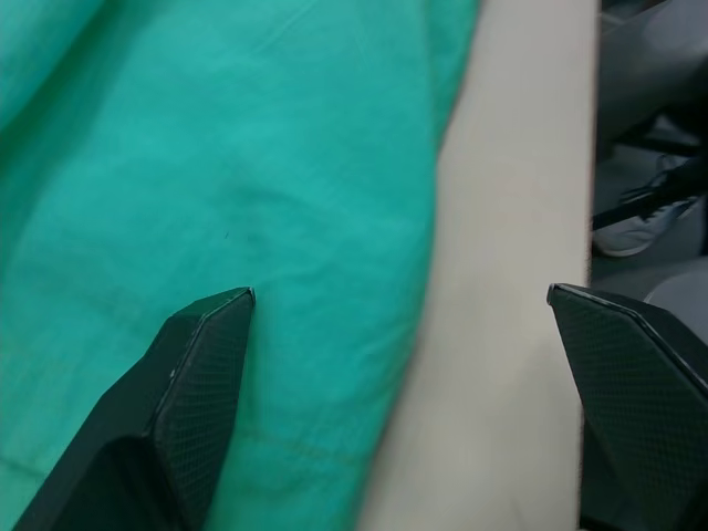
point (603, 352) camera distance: 81 millimeters
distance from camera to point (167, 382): 63 millimeters
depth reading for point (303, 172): 107 millimeters
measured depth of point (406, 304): 100 millimeters
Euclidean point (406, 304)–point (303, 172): 41 millimeters
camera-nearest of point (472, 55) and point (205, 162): point (205, 162)
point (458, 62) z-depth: 149 millimeters
